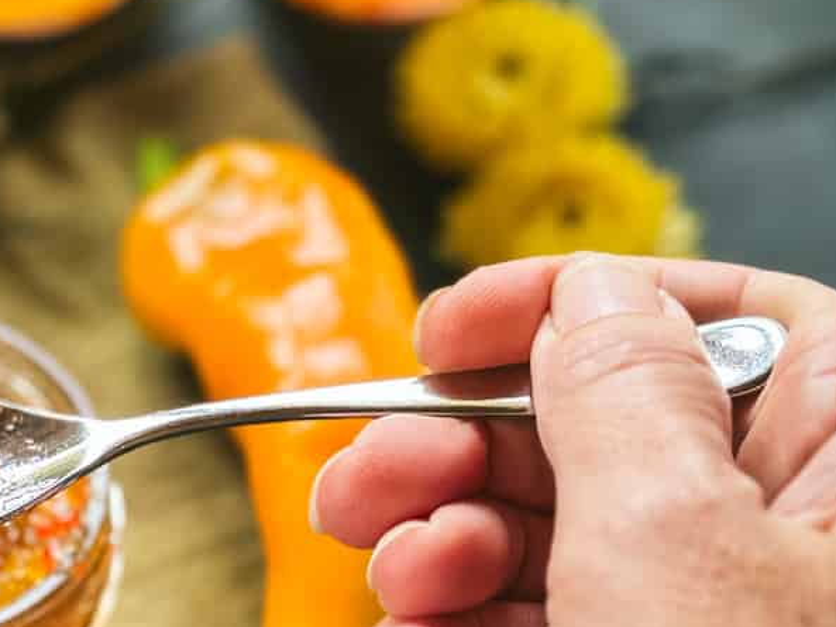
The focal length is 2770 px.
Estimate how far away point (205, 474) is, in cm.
45.0
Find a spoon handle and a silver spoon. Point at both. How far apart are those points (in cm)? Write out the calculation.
Spoon handle: pixel (444, 395), depth ≈ 36.6 cm
Silver spoon: pixel (90, 445), depth ≈ 38.0 cm
Gap across the image ≈ 4.7 cm
Depth gap = 38.0 - 36.6 = 1.4 cm
Distance = √(gap across the image² + depth gap²) = √(4.7² + 1.4²) = 4.9 cm
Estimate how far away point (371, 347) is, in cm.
42.4
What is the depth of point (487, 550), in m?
0.365
